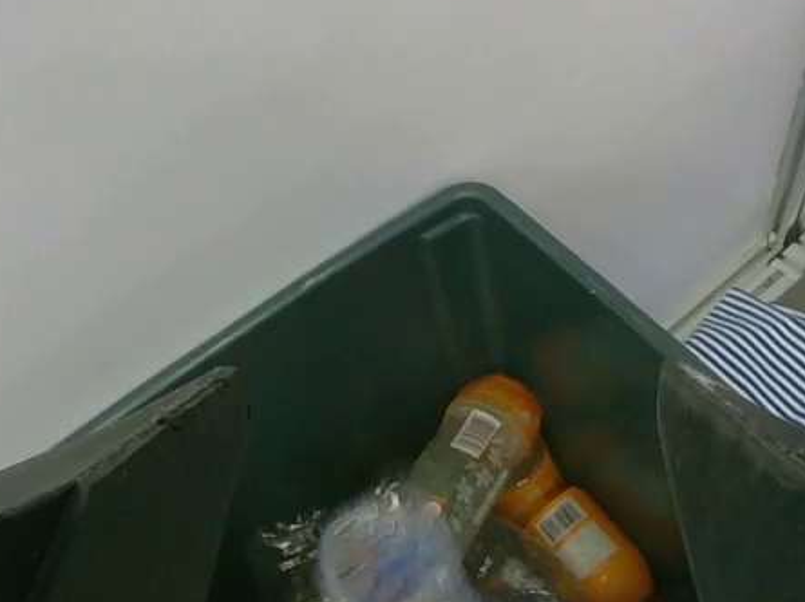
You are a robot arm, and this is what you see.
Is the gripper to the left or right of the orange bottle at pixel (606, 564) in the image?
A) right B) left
B

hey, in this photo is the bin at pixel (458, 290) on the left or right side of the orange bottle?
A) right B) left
B

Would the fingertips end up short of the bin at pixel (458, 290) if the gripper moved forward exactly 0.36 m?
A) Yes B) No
B

